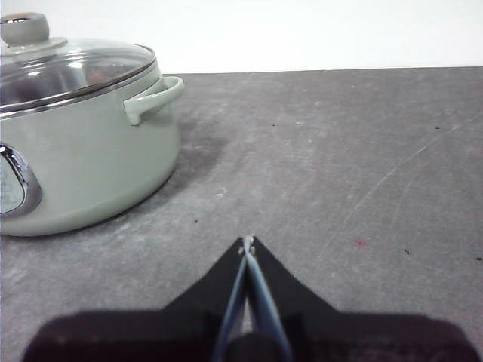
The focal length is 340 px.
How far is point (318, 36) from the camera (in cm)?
70.9
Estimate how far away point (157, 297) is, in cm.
27.0
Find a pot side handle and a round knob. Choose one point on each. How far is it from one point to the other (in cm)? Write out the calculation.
Pot side handle: pixel (146, 101), depth ≈ 30.9 cm
Round knob: pixel (26, 28), depth ≈ 31.9 cm
Gap in the image plane ≈ 13.7 cm
Depth gap = 31.9 − 30.9 = 1.0 cm
Straight-line distance = √(gap in the image plane² + depth gap²) = √(13.7² + 1.0²) = 13.7 cm
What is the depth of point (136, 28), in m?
0.804
